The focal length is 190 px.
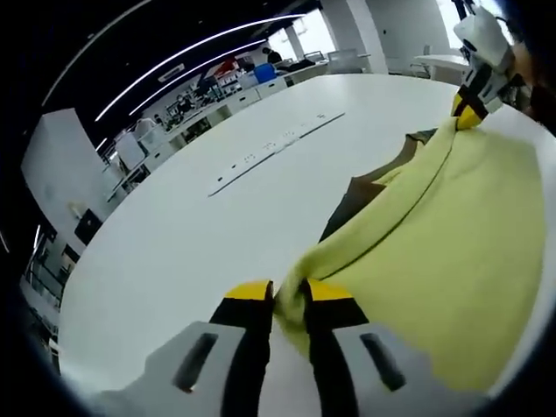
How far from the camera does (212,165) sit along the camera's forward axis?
0.376m

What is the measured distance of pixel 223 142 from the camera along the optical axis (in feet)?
1.547

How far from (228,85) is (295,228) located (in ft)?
19.685

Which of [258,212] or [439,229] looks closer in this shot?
[439,229]

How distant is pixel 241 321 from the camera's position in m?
0.070

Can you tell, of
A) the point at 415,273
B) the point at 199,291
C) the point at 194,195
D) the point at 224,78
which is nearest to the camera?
the point at 415,273

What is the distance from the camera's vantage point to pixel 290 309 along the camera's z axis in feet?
0.341

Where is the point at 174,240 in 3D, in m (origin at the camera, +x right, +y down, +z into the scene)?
(-0.151, 0.047, 0.237)

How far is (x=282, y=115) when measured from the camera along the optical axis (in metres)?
0.439

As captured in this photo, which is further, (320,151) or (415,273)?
(320,151)

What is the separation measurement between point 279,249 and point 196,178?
0.944 ft

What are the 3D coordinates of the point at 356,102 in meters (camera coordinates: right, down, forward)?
(0.174, -0.236, 0.337)

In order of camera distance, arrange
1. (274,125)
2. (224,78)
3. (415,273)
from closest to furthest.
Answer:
(415,273) → (274,125) → (224,78)

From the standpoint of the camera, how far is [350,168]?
19.5cm

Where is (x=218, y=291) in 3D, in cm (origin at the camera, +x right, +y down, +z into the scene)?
(-5.5, 7.6, 15.1)

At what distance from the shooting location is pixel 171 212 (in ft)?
1.007

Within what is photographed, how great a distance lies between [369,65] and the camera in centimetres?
260.7

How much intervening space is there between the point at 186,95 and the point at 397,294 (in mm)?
6587

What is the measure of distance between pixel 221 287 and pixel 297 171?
163 millimetres

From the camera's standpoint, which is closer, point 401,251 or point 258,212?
point 401,251

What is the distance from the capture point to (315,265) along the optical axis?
11.6cm

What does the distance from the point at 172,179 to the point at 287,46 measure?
6457 millimetres

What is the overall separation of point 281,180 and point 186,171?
1.065 feet
